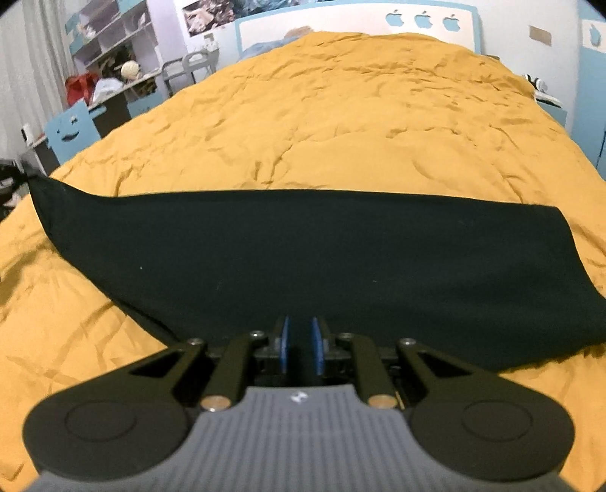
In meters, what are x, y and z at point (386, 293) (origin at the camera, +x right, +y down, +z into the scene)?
(0.058, 0.026, 0.183)

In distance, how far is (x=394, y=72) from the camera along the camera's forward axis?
2.890 ft

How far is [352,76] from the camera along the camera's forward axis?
0.896 metres

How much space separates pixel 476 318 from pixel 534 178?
1.078 feet

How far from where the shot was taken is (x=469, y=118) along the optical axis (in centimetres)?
49.4

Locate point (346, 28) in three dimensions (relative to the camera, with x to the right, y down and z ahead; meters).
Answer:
(0.280, -1.337, 1.277)

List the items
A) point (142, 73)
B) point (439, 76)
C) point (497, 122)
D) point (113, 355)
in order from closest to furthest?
1. point (113, 355)
2. point (497, 122)
3. point (439, 76)
4. point (142, 73)

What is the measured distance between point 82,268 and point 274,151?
353 millimetres

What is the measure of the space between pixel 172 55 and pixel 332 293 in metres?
2.256

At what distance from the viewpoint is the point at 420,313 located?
0.164 m

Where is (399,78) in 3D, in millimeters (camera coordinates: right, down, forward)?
(340, -600, 793)

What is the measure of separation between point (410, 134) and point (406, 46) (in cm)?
92.0

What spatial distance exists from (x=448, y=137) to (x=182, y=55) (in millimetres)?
2143

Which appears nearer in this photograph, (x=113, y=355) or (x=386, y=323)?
(x=386, y=323)

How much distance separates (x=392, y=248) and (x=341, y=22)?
173.8 cm

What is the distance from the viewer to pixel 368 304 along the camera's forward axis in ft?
0.587

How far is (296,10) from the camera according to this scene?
4.208 ft

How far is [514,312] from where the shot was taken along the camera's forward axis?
0.490 feet

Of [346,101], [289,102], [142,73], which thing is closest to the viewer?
[346,101]

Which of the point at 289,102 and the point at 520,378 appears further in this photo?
the point at 289,102

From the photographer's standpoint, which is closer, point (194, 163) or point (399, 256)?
point (399, 256)

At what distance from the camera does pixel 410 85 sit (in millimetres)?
710

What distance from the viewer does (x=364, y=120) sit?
0.512 meters
